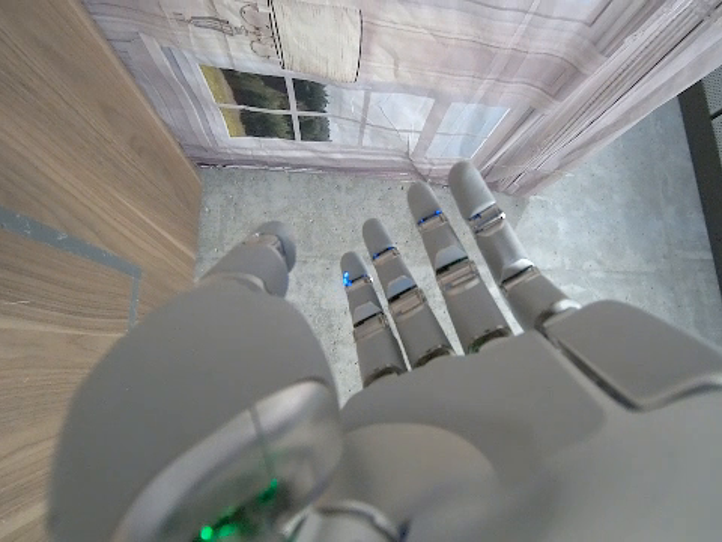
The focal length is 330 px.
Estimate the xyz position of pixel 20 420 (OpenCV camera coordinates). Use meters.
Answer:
(-0.324, 0.133, 0.364)

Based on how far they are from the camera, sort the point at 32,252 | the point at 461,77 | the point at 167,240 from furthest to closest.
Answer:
the point at 167,240 > the point at 461,77 > the point at 32,252

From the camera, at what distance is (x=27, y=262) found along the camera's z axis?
37.0 cm

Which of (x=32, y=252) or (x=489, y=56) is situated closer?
(x=32, y=252)

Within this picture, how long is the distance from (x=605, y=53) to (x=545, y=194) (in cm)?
56.5

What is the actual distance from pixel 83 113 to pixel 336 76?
31.6cm

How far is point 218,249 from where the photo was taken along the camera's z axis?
32.43 inches

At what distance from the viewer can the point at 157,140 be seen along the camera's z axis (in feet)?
2.043

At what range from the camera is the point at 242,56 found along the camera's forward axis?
508 millimetres

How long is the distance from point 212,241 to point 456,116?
594 millimetres

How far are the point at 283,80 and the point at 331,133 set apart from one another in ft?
0.479

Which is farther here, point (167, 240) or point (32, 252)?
point (167, 240)

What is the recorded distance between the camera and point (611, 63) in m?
0.449

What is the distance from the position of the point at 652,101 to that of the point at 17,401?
897 millimetres

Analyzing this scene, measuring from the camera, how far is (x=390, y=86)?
1.766ft

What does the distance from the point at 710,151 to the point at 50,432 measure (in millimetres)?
1696

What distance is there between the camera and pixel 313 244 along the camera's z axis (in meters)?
0.852

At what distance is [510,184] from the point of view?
84.3 centimetres

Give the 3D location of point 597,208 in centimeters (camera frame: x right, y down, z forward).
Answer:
(73.7, -17.9, 96.0)

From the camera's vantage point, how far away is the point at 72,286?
0.431m

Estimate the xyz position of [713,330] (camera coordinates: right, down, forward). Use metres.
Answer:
(1.101, 0.170, 0.911)

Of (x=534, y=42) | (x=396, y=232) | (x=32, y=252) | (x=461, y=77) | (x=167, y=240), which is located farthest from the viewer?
(x=396, y=232)

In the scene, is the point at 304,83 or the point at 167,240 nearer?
the point at 304,83
